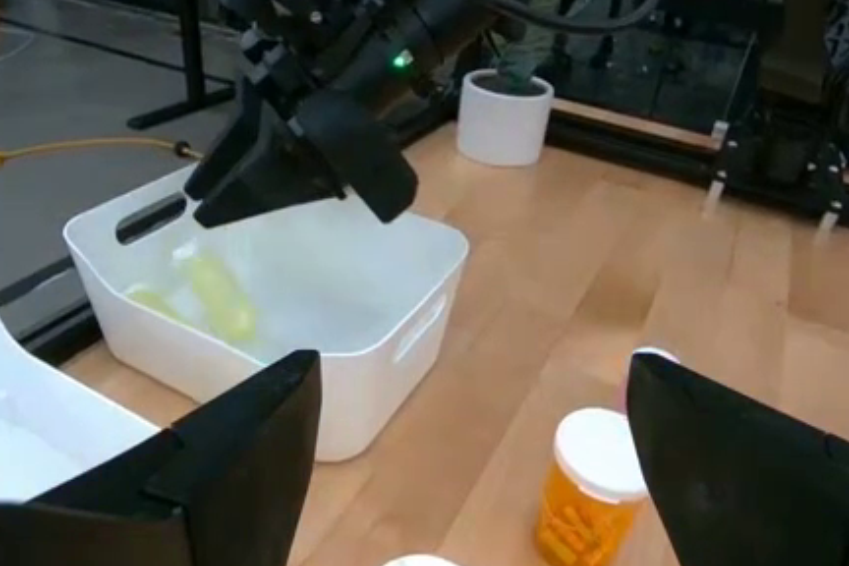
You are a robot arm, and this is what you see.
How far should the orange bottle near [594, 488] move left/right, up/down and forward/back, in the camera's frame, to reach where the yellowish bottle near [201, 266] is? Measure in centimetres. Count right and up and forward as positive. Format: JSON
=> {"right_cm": -21.5, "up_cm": 9.0, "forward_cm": 18.0}
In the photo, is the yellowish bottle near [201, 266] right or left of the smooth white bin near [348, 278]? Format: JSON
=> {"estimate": "left"}
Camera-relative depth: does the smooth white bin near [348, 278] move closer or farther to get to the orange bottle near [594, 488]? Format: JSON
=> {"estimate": "closer"}
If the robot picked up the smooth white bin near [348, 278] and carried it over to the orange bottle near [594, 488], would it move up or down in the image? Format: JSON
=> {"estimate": "down"}
